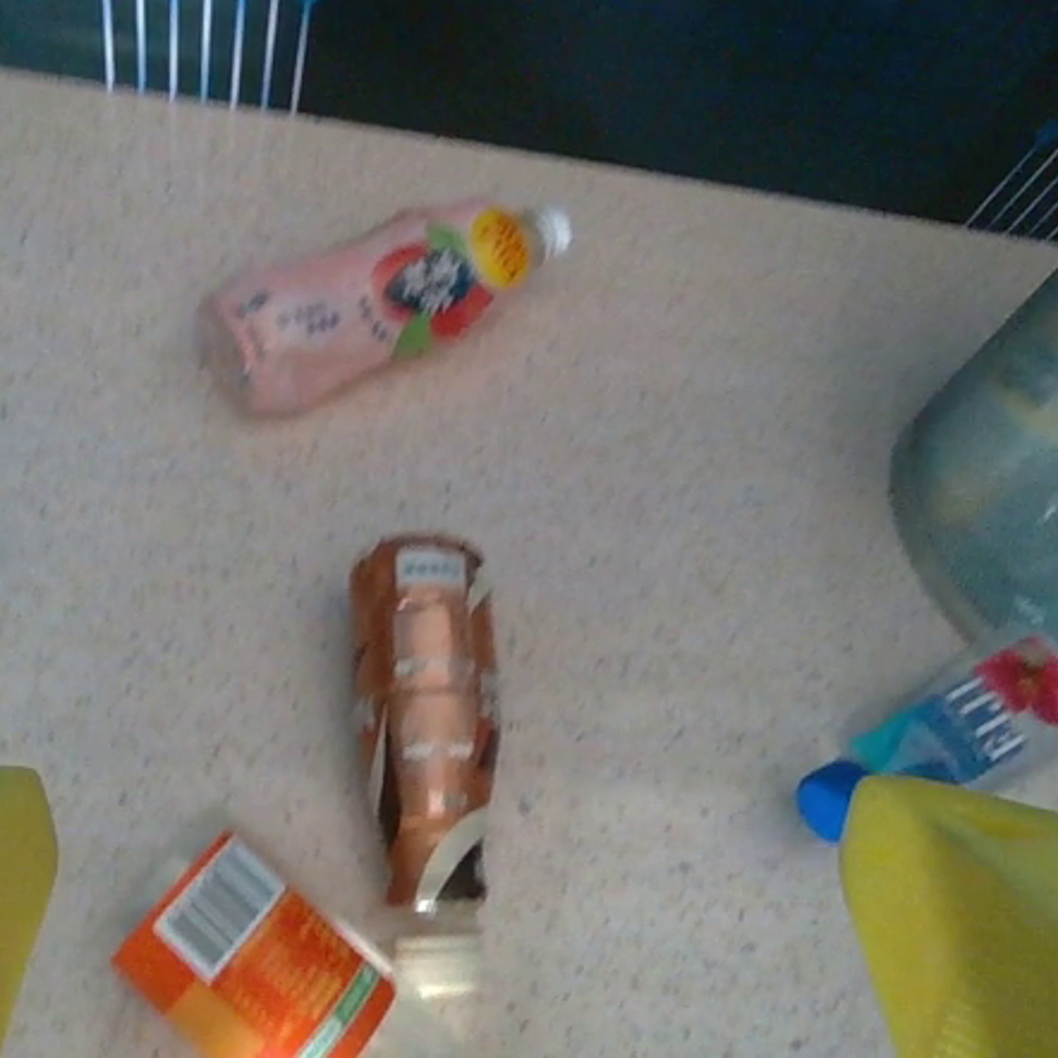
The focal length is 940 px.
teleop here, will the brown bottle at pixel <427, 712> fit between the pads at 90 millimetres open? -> yes
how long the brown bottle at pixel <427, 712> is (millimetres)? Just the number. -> 163
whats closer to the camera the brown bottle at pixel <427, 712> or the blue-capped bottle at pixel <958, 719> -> brown bottle
